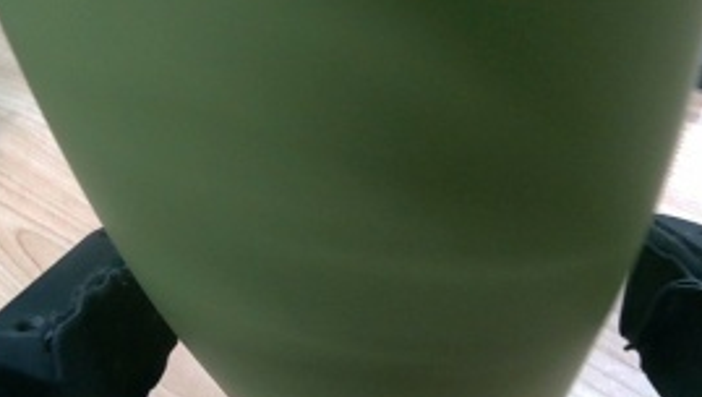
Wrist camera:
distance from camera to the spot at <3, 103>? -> 0.340 m
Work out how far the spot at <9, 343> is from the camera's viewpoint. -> 0.064 m
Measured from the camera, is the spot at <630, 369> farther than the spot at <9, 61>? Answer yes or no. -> no
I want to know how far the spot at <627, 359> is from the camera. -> 0.190 m
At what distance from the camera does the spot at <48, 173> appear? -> 0.294 m
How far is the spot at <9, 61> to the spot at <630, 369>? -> 0.394 m
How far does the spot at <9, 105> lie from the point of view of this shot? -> 0.338 m
